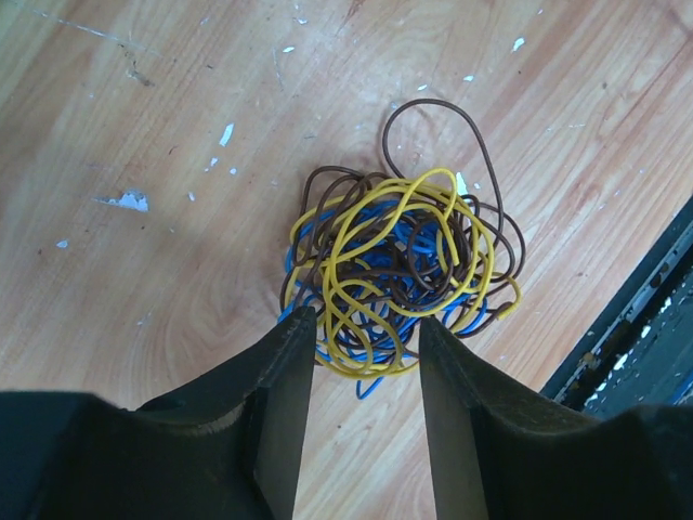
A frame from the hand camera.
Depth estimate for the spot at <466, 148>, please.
0.201 meters
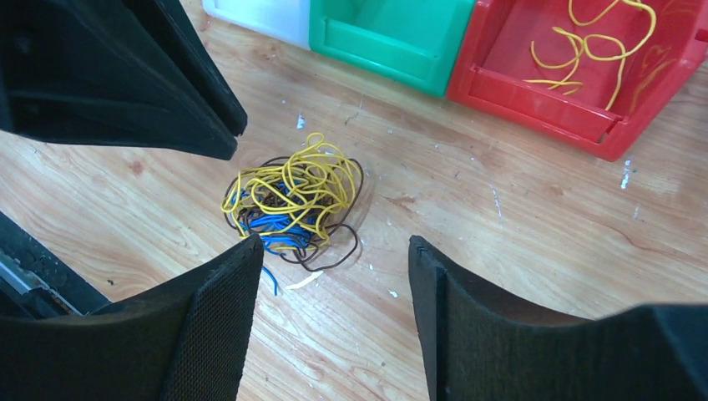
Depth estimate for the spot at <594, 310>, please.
0.238 meters
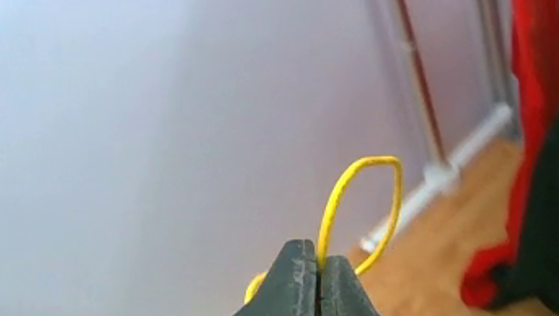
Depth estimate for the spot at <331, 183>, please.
0.998 meters
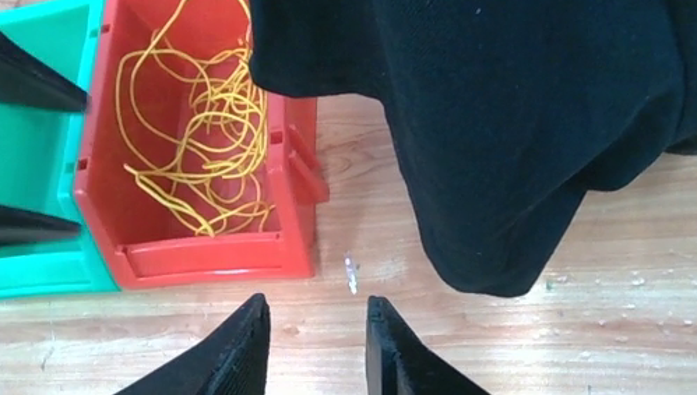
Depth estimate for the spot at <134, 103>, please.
0.361 meters
